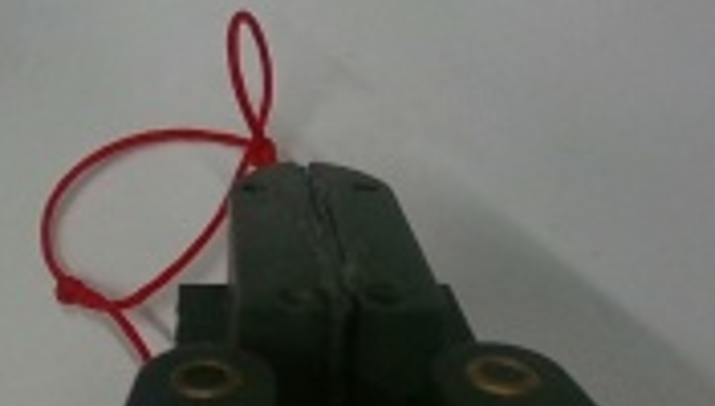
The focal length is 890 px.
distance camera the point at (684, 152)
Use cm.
12.2 cm.
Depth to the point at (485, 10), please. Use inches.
5.4 in.
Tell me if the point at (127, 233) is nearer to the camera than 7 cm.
No.
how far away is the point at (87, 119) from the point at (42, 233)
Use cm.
2.2 cm.
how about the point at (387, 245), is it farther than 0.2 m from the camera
No.
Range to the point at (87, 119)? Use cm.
14.9 cm.
